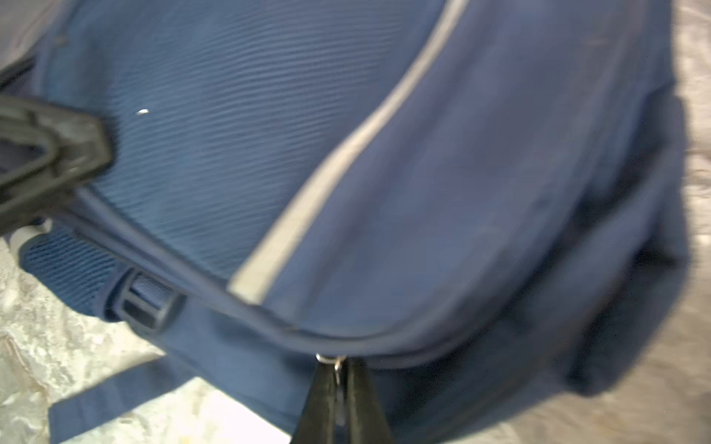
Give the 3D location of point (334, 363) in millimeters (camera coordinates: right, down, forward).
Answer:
(-1, 45, 81)

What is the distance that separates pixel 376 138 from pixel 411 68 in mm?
25

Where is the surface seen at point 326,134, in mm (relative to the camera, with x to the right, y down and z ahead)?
(-4, -24, 76)

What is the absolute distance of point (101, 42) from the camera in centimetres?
8.5

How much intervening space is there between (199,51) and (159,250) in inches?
2.42

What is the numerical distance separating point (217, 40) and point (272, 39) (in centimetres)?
1.8

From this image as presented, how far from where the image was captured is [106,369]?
18.3 centimetres

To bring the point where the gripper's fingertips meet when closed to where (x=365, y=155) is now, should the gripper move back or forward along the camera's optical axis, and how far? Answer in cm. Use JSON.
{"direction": "back", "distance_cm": 2.4}

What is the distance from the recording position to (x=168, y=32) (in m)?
0.09

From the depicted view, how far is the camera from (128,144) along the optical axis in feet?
0.26

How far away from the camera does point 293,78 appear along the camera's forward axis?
0.08 meters

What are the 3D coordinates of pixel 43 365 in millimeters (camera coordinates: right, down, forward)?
(-229, 109, 193)

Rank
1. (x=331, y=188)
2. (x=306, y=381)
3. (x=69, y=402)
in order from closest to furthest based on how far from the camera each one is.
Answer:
(x=331, y=188) → (x=306, y=381) → (x=69, y=402)

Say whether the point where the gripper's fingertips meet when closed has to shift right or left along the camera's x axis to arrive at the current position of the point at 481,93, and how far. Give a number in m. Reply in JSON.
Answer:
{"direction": "right", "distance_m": 0.045}

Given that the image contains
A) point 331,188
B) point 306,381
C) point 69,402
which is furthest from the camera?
point 69,402

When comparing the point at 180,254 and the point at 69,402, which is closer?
the point at 180,254

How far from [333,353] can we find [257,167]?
0.187 ft

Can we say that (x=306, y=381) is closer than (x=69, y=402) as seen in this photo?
Yes

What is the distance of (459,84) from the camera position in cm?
7.6

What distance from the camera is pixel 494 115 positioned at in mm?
77

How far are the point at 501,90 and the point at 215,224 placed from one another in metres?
0.10

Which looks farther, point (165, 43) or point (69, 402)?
point (69, 402)

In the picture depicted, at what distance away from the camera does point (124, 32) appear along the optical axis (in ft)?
0.28

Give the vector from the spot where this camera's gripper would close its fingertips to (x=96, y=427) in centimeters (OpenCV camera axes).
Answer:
(-16.8, 8.9, 7.9)

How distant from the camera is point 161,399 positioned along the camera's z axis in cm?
17.0

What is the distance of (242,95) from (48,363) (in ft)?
0.87

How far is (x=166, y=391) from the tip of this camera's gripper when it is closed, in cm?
15.3
